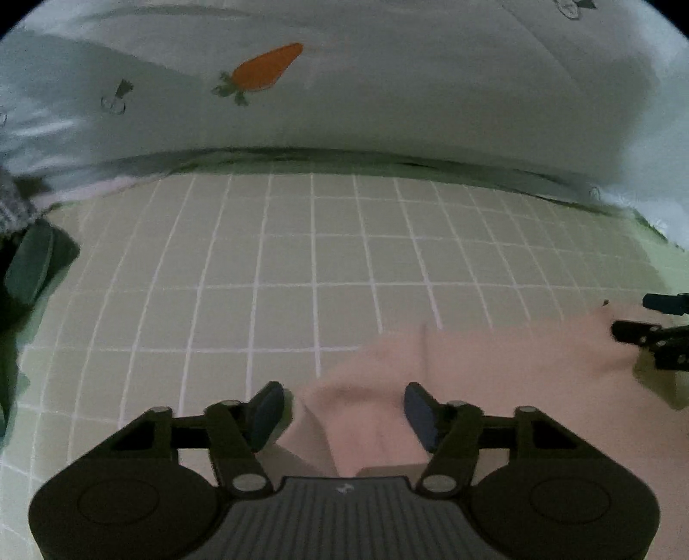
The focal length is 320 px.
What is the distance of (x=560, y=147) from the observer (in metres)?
0.25

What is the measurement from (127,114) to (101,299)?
17.6 cm

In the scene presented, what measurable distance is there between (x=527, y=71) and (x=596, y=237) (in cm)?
19.9

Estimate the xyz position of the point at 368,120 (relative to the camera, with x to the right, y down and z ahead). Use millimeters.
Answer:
(20, -165, 239)

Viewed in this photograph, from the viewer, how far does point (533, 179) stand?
0.967 feet

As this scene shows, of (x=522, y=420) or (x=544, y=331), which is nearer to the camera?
(x=522, y=420)

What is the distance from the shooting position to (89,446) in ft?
0.40

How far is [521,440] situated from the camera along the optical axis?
2.86 inches

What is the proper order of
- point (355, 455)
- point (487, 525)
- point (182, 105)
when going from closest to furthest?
point (487, 525), point (355, 455), point (182, 105)

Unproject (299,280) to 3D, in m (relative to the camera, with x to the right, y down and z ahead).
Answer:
(-0.029, -0.020, 0.199)

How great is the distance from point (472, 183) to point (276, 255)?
0.706ft

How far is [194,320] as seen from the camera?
0.579ft

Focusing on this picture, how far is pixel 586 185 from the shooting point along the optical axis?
11.70 inches

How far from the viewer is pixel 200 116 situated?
0.22m

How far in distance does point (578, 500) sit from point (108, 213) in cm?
35.3

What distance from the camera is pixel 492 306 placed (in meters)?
0.20

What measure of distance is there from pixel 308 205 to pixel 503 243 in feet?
0.54

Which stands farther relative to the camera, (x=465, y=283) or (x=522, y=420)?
(x=465, y=283)

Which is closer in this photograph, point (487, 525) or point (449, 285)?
point (487, 525)

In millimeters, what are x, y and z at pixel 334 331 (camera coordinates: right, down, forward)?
(-6, 11, 180)

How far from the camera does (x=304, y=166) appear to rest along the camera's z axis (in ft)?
0.90

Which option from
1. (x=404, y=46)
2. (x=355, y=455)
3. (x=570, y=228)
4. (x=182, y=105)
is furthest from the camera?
(x=570, y=228)

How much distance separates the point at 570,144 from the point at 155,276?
1.352 ft
